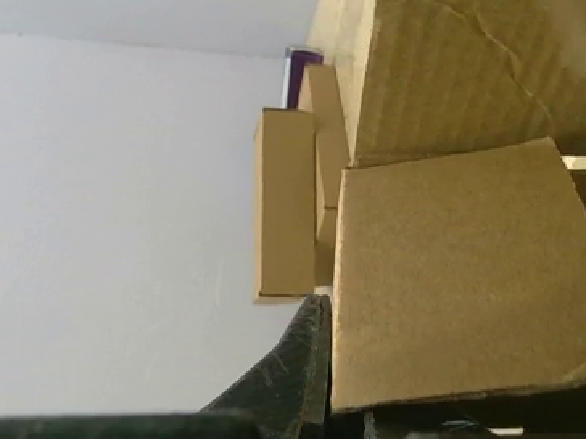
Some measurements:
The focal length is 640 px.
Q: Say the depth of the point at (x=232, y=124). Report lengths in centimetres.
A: Roughly 88.8 centimetres.
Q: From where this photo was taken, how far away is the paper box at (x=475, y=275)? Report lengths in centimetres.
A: Roughly 9.2 centimetres.
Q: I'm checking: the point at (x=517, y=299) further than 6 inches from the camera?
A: No.
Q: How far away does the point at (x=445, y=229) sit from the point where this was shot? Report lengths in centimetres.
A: Roughly 9.9 centimetres.
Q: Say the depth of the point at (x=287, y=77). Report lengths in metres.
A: Roughly 0.775 metres.
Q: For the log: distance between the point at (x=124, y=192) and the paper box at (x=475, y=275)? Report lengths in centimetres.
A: Roughly 78.0 centimetres.
